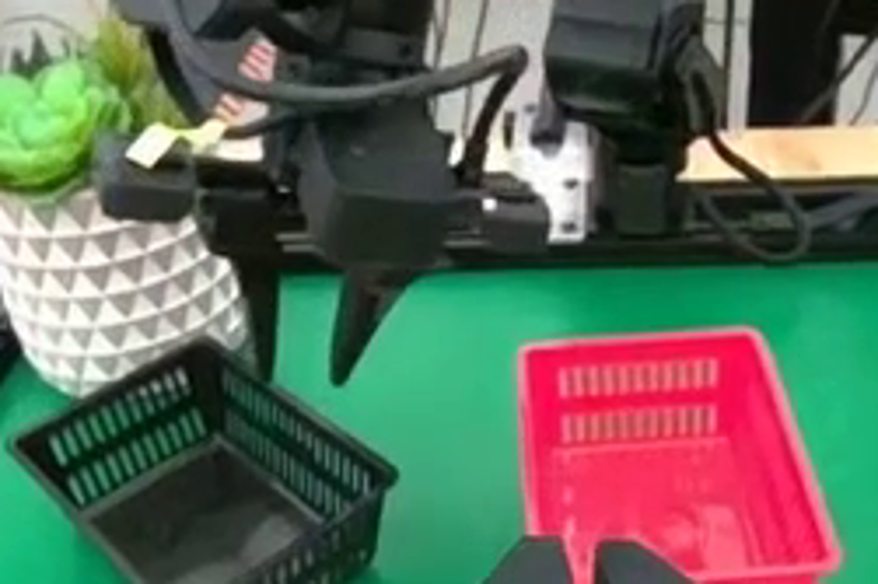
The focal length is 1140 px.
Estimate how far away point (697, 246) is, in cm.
66.9
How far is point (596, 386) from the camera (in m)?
0.537
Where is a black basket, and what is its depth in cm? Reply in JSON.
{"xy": [201, 477], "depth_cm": 56.2}
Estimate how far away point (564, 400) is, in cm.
54.0
